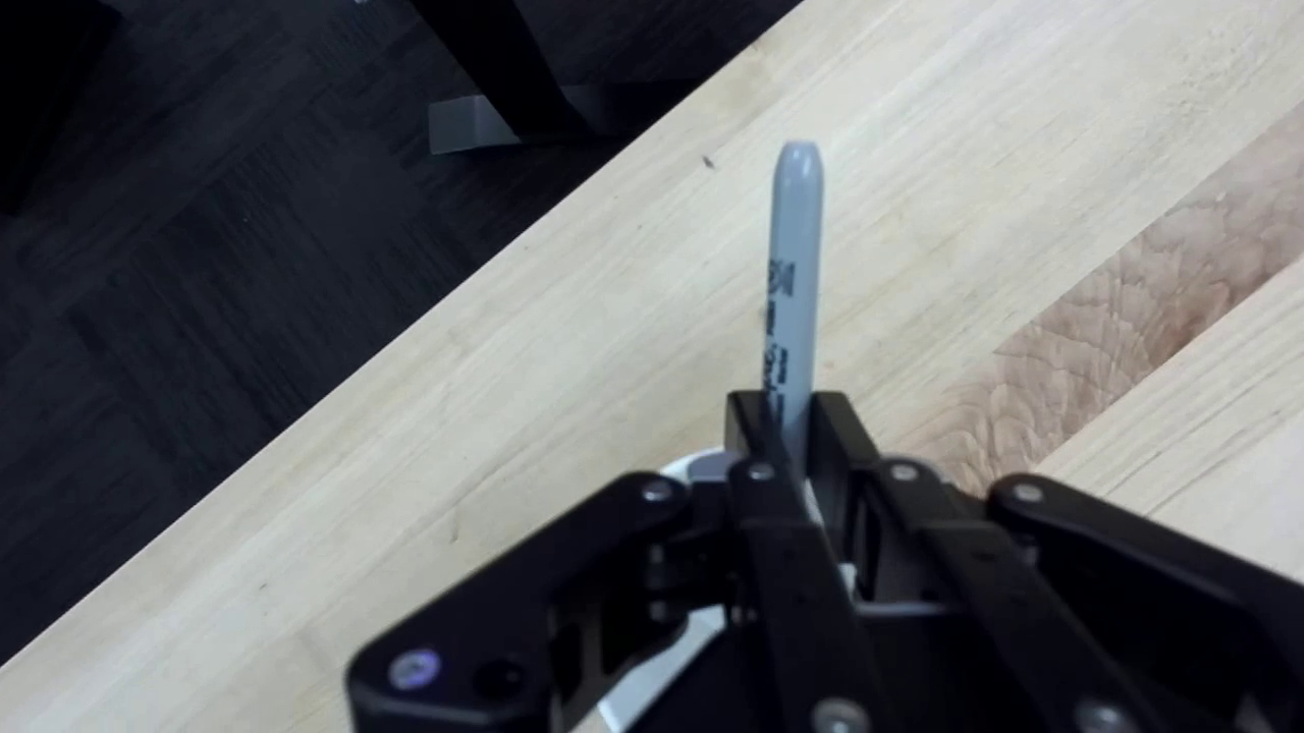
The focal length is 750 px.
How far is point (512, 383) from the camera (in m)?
0.297
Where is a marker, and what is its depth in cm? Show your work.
Pixel: (799, 171)
Edges: (766, 311), (817, 314)
Size in the image = √((817 − 766)² + (314 − 311)²) = 51 px
Physical size ≈ 1.1 cm
Depth = focal length × physical size ÷ size in the image = 750 × 1.1 ÷ 51 = 16.2 cm
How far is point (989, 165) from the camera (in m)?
0.286
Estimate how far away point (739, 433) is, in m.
0.153
